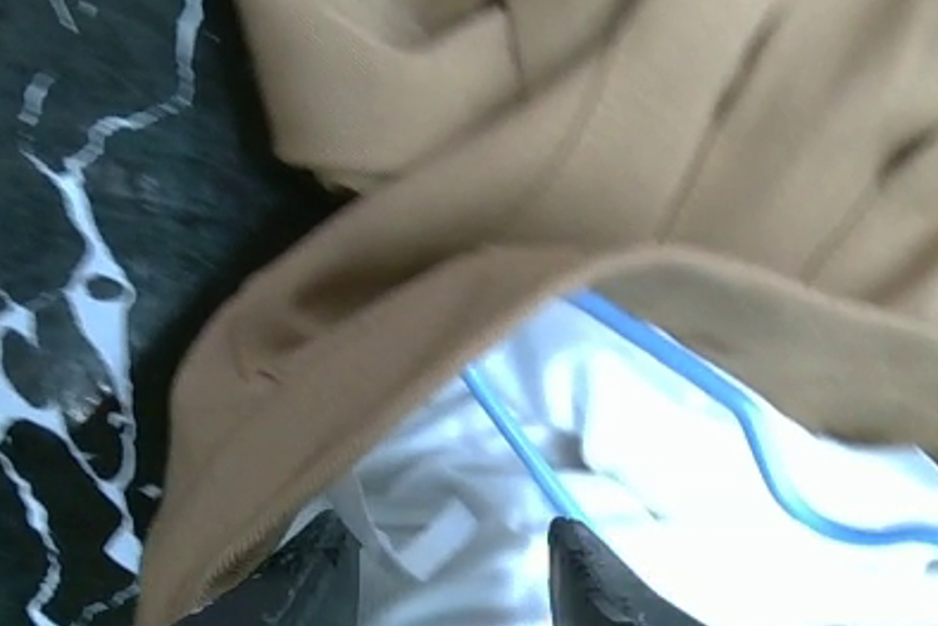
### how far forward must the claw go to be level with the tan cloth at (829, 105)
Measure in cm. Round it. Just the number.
9

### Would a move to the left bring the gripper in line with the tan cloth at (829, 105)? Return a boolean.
False

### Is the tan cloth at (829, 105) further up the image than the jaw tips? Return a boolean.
True

